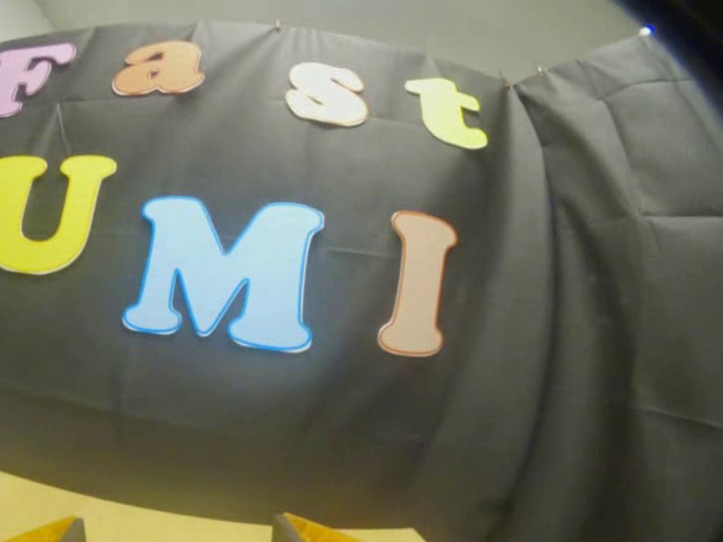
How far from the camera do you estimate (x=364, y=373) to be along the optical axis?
2.649 ft

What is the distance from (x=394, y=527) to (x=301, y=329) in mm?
566

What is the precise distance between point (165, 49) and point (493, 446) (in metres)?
1.484

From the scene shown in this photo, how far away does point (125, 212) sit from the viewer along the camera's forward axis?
0.758m

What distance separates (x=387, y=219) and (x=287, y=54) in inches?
25.48

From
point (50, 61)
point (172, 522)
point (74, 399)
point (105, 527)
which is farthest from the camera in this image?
point (50, 61)

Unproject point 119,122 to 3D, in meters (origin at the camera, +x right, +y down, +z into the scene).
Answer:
(-0.549, -0.458, 0.819)

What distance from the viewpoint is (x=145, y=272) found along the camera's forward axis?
0.733 meters

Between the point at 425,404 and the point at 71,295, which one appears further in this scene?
the point at 425,404

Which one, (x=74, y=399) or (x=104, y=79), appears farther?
(x=104, y=79)

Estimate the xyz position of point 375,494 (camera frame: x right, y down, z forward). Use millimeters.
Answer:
(76, 529, 760)

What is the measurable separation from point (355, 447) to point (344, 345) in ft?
0.801

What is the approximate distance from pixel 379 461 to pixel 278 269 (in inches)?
20.01

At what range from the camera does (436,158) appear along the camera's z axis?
103.2cm

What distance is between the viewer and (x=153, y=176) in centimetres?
80.1

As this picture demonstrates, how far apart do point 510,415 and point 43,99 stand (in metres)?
1.546

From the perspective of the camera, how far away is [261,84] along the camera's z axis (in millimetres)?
965

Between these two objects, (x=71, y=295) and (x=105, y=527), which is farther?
(x=71, y=295)

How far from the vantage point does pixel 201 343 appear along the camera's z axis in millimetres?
726

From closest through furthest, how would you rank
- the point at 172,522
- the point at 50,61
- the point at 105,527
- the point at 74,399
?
the point at 105,527 → the point at 172,522 → the point at 74,399 → the point at 50,61

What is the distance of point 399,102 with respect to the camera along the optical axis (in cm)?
107.1

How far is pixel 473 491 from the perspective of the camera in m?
0.825

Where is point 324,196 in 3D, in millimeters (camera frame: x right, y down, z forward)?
(-73, -189, 896)
